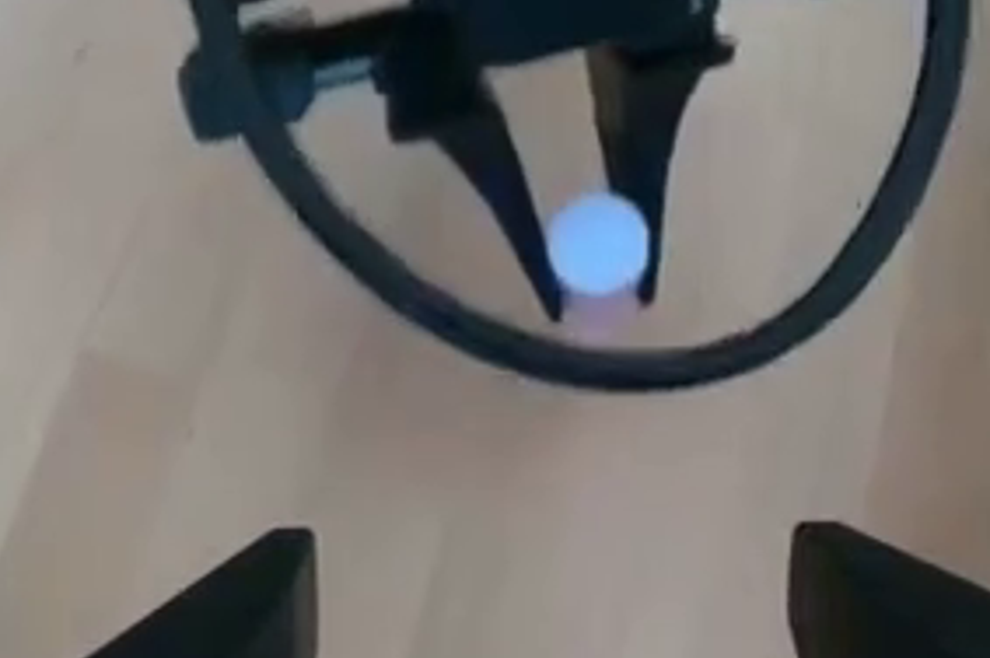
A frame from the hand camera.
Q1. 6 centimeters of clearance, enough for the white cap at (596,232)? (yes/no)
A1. Yes

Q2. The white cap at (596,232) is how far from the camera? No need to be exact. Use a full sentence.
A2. Relative to the camera, the white cap at (596,232) sits at a depth of 30 centimeters.

